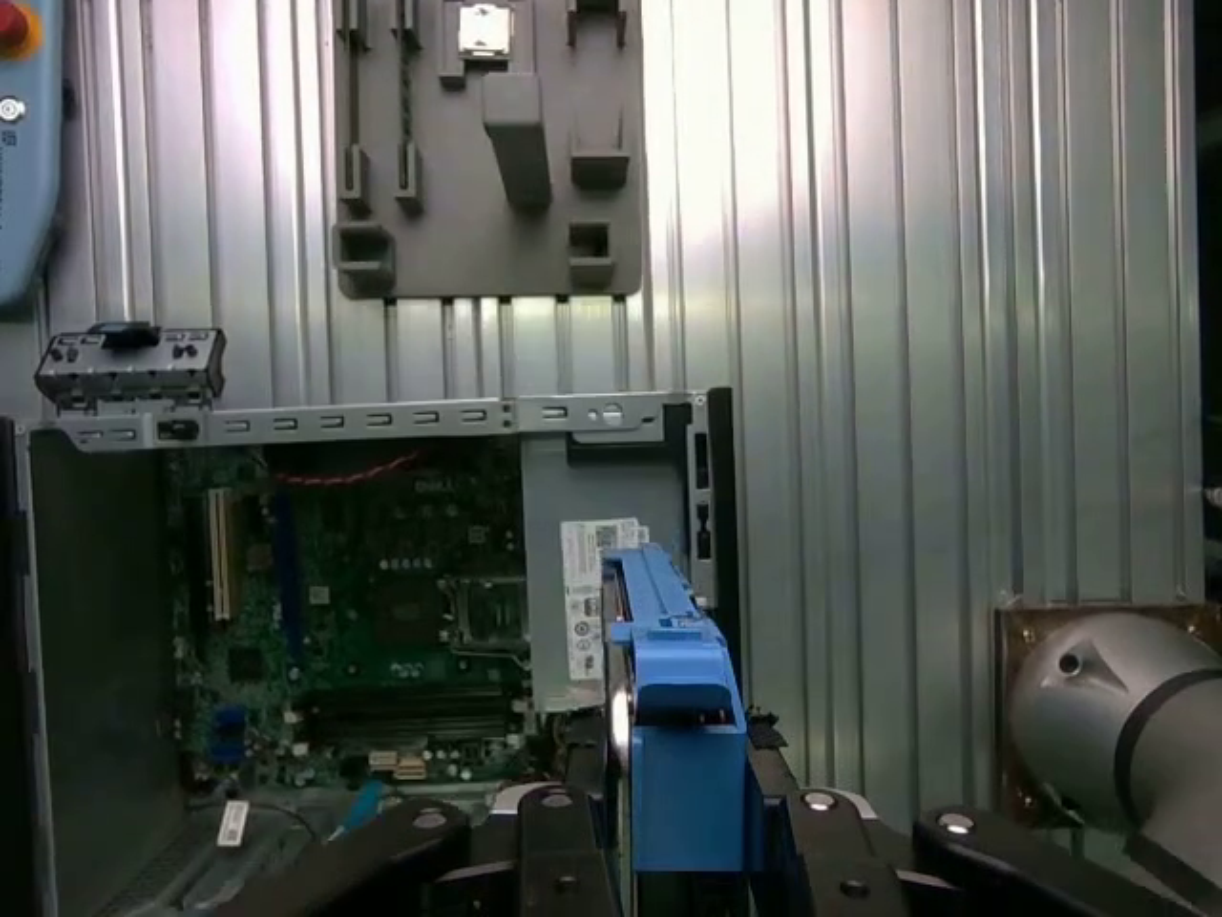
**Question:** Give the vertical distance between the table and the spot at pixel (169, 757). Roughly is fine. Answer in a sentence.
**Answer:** Its height is 3 cm.

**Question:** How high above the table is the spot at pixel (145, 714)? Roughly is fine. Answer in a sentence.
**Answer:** Its height is 5 cm.

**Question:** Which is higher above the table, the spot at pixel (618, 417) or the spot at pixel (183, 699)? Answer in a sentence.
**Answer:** The spot at pixel (618, 417) is higher.

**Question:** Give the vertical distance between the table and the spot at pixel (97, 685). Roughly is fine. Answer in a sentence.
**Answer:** It's 11 cm up.

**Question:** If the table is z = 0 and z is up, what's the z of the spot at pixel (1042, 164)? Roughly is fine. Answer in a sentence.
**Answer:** It's 0 cm up.

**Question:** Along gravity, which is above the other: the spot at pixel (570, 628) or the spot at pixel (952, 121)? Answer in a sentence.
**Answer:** The spot at pixel (570, 628) is higher.

